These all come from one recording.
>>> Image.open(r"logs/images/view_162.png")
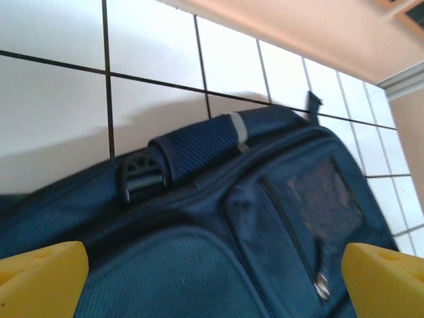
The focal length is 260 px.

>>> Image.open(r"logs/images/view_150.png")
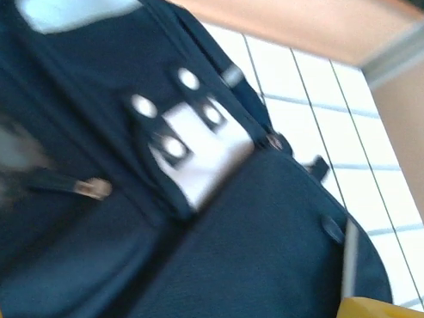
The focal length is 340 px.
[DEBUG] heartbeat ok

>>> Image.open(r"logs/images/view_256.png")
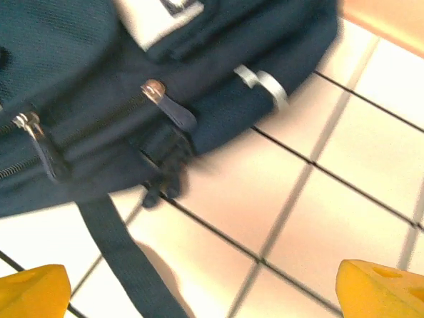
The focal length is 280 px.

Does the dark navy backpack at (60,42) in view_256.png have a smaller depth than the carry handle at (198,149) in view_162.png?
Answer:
Yes
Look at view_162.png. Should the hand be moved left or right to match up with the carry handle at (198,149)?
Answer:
Left
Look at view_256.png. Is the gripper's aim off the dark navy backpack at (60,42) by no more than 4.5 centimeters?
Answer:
No
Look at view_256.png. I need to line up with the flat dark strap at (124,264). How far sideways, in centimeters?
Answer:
Left 5.3 centimeters
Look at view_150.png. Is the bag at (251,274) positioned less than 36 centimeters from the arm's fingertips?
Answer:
Yes
